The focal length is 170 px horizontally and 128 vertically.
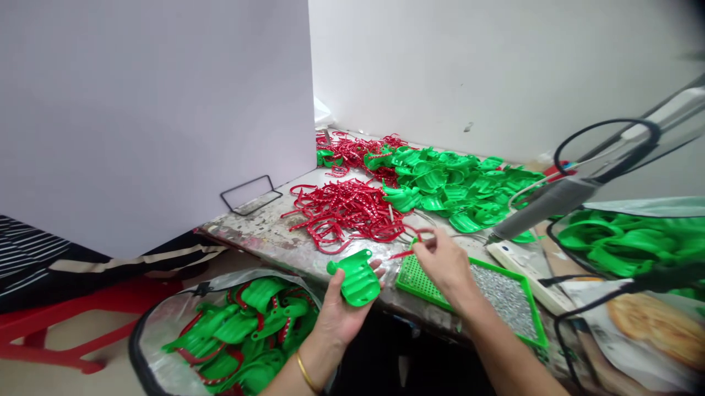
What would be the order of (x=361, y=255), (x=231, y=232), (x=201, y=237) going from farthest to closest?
1. (x=201, y=237)
2. (x=231, y=232)
3. (x=361, y=255)

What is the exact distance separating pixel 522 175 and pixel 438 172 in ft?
1.765

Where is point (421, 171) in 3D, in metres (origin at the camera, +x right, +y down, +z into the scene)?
(0.241, -0.124, 0.642)

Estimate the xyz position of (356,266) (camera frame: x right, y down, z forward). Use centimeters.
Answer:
(-0.1, 18.3, 33.8)

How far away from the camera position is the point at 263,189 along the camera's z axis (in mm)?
552

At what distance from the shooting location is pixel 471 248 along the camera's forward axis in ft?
1.547

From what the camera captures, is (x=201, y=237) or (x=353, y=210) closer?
(x=353, y=210)

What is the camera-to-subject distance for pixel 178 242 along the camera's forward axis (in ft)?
1.808

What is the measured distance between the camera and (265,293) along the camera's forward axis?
0.441 m

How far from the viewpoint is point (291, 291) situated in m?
0.479

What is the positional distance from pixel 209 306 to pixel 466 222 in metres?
0.772

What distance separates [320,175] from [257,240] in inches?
15.72

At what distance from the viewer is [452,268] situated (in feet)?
0.785

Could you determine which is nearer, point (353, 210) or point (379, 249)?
point (379, 249)

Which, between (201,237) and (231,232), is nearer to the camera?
(231,232)

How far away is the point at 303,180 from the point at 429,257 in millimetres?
555

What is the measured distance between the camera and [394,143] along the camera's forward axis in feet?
3.637

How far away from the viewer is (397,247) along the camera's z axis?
1.452ft

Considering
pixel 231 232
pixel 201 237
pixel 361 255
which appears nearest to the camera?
pixel 361 255

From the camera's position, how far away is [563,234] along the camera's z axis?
53.5 centimetres

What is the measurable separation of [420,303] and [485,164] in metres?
0.850

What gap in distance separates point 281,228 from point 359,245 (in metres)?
0.215

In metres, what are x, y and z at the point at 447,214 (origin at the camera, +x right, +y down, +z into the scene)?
(0.291, 0.077, 0.556)
